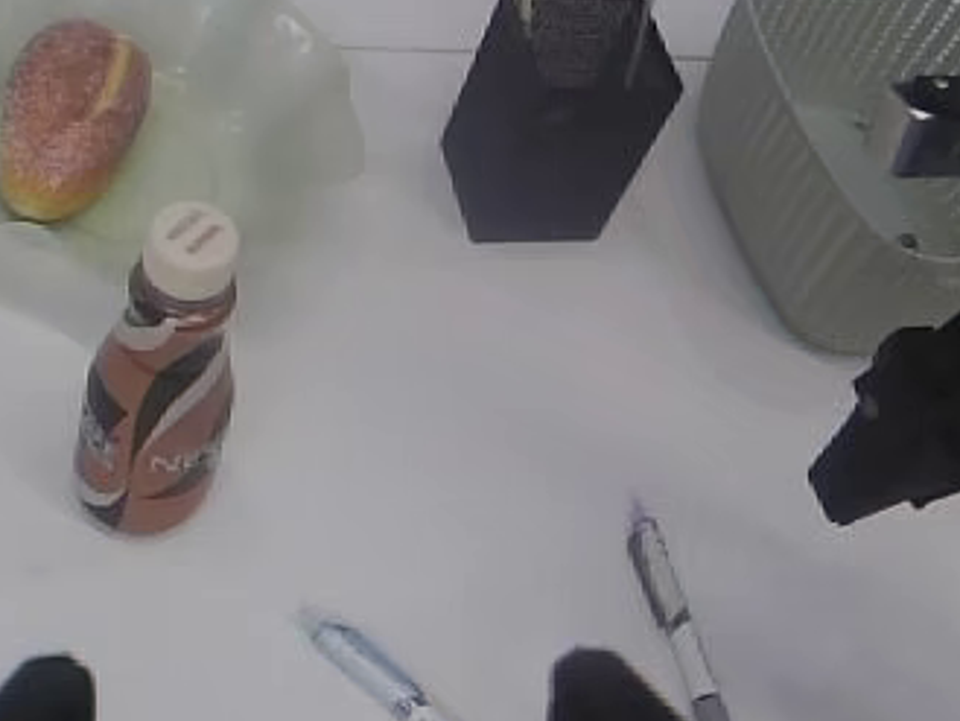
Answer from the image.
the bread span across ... 6.0 centimetres
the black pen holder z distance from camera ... 65.0 centimetres
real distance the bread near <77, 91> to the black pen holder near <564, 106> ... 22.0 centimetres
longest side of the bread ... 9.7 centimetres
